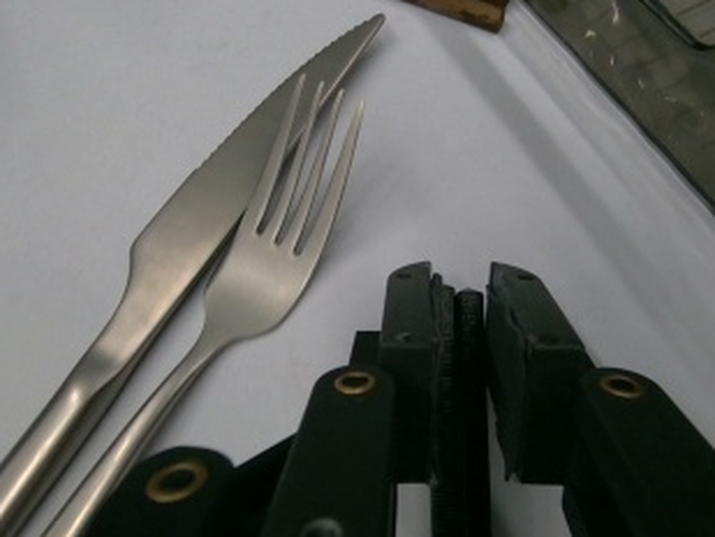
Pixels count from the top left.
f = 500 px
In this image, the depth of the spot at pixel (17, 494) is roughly 11.1cm.
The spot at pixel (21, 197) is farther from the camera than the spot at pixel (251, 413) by 3.3cm.
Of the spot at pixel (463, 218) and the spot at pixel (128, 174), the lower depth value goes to the spot at pixel (463, 218).
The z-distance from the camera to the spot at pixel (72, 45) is 17.2cm.
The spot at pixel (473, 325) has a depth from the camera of 9.3cm.
